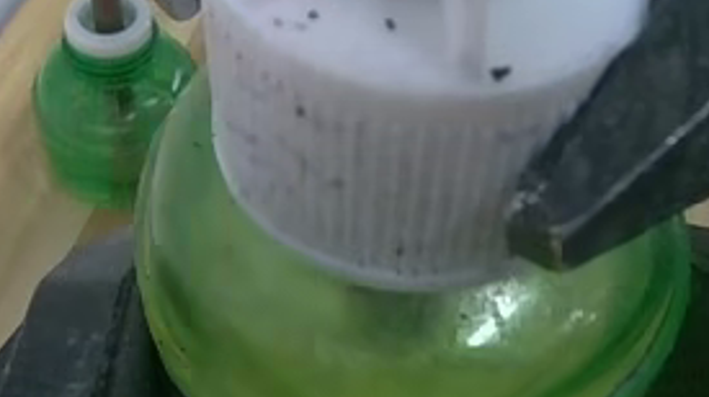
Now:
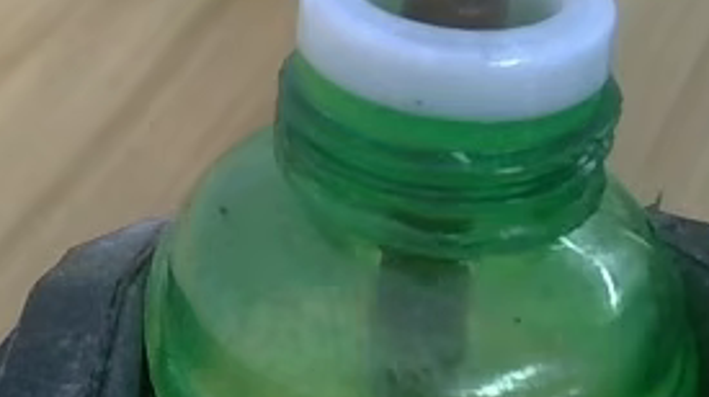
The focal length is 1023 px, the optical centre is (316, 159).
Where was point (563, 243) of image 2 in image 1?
moved
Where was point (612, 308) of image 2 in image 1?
moved
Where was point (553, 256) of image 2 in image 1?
moved
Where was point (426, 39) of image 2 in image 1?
moved
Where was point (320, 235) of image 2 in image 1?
moved
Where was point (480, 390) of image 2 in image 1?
moved
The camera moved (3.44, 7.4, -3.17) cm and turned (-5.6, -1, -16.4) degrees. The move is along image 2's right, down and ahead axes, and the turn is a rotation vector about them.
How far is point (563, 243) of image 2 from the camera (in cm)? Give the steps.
Same point in image 1: it moved, so can't triangulate
Depth ≈ 7.2 cm
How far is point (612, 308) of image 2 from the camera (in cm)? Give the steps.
Same point in image 1: it moved, so can't triangulate
Depth ≈ 7.2 cm
